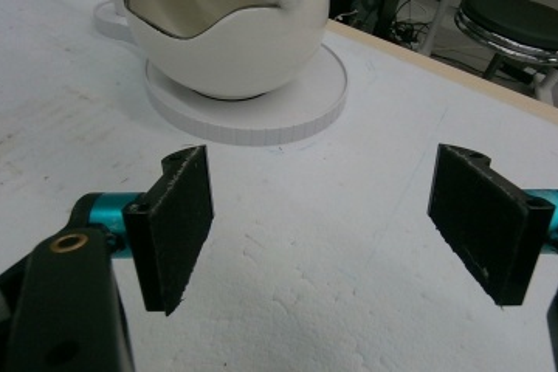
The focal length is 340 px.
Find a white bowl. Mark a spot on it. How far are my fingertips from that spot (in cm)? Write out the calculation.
Where the fingertips would meet: at (320, 205), depth ≈ 11.2 cm
White bowl: at (231, 47), depth ≈ 18.8 cm
Forward = object depth - fingertip depth = 18.8 - 11.2 = 7.6 cm
Right of the fingertips ≈ -4.4 cm
Down from the fingertips ≈ -8.4 cm
Straight-line distance = √(forward² + right² + down²) = √(7.6² + (-4.4)² + (-8.4)²) = 12.2 cm
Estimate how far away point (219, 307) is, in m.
0.161
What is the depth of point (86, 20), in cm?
32.5
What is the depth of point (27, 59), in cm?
27.2
